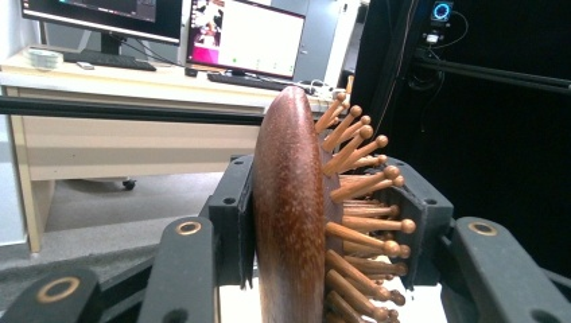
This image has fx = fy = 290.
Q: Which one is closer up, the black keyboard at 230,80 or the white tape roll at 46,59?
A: white tape roll
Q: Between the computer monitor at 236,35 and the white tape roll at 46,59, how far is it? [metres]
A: 0.839
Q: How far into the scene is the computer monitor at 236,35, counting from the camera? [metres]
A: 1.523
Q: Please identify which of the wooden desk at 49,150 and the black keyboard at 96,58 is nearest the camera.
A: wooden desk
